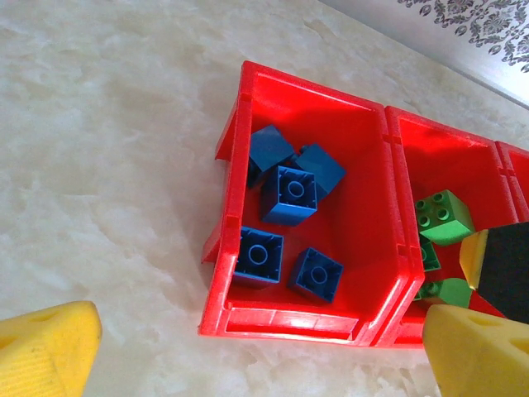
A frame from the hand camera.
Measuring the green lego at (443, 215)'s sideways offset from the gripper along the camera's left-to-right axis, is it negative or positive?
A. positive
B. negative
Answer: A.
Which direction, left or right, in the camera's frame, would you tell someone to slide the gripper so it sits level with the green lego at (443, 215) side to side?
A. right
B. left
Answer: A.
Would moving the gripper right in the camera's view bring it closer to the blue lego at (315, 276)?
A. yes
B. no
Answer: A.
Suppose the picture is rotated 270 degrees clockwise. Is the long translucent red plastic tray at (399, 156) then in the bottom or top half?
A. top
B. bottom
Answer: A.
